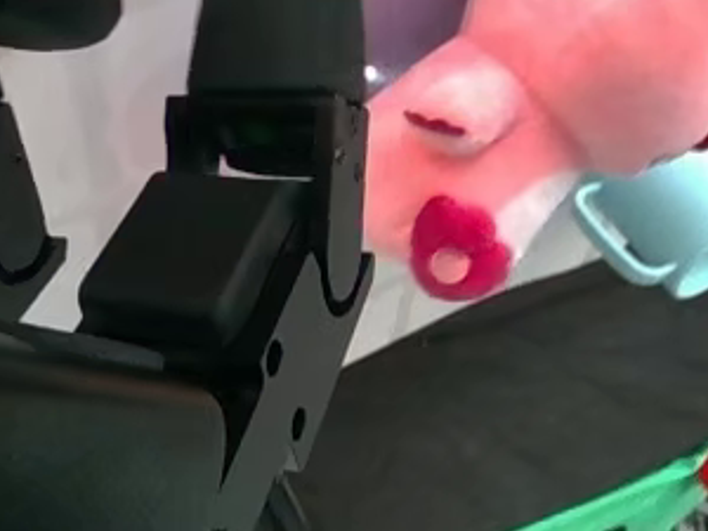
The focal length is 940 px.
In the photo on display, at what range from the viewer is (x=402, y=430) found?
0.946 m

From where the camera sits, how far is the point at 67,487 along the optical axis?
0.230 ft

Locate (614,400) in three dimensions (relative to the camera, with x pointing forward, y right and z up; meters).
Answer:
(1.011, 0.266, -0.137)

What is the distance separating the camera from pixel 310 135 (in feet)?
0.442

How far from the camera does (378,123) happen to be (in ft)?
1.028

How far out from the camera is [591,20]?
29.7 centimetres

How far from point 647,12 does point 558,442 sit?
2.404ft

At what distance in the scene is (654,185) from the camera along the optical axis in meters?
0.518

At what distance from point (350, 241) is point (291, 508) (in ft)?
2.531

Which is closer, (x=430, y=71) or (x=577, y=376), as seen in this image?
(x=430, y=71)

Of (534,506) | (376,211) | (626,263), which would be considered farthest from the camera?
(534,506)

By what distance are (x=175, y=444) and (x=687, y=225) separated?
0.465 metres

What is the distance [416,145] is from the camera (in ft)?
1.008

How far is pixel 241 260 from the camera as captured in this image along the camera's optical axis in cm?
11.3

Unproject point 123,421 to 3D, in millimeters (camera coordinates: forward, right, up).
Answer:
(75, -19, -13)

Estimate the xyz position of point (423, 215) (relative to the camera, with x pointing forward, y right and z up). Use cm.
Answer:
(31.0, 2.2, 1.7)

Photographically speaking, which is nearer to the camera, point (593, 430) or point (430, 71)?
point (430, 71)

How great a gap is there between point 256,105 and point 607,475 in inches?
35.52

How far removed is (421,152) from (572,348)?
0.762 metres

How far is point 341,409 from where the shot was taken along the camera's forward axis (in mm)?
944

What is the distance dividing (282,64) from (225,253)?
0.114 feet

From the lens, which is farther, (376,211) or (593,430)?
(593,430)

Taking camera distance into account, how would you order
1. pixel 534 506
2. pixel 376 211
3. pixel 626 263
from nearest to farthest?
pixel 376 211, pixel 626 263, pixel 534 506
